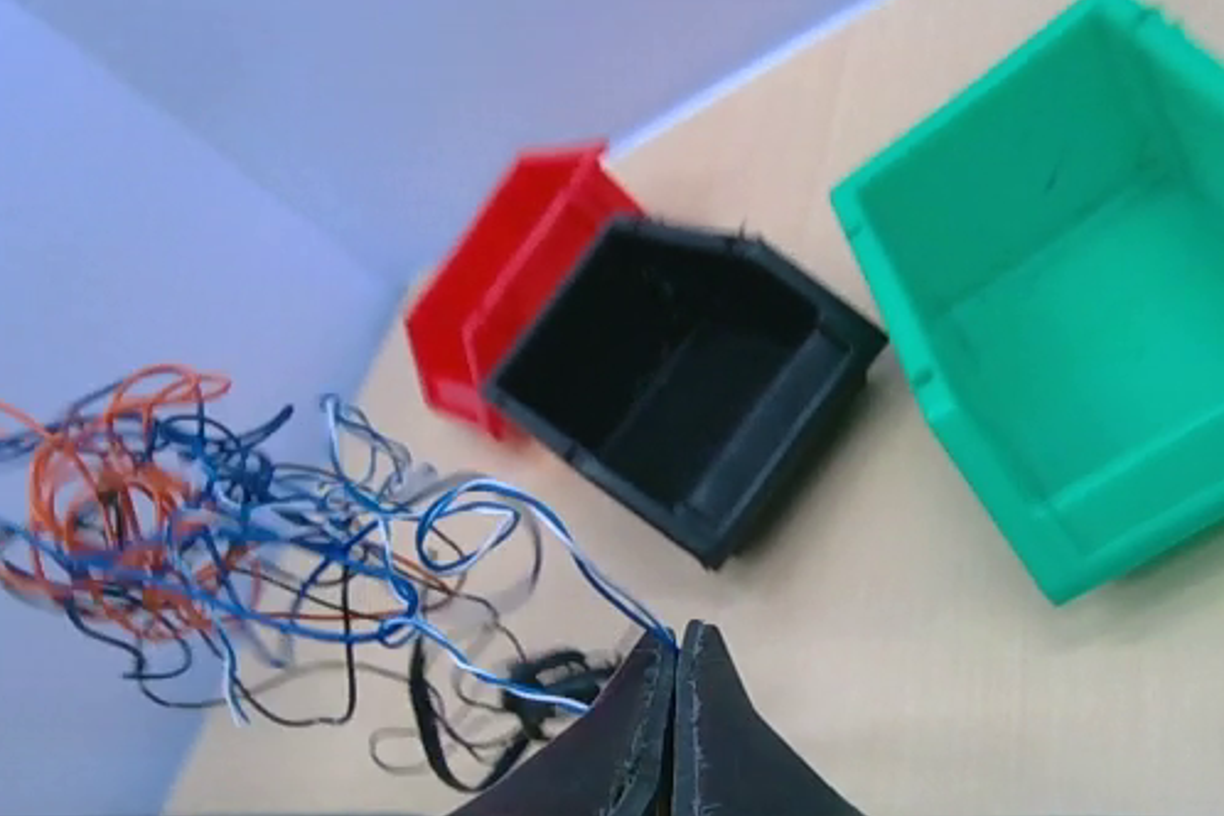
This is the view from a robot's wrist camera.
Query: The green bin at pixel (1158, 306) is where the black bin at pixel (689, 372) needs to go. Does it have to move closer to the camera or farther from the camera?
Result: closer
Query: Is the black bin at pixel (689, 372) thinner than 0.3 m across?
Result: yes
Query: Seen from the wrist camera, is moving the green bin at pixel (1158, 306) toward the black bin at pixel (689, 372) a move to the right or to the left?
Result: left
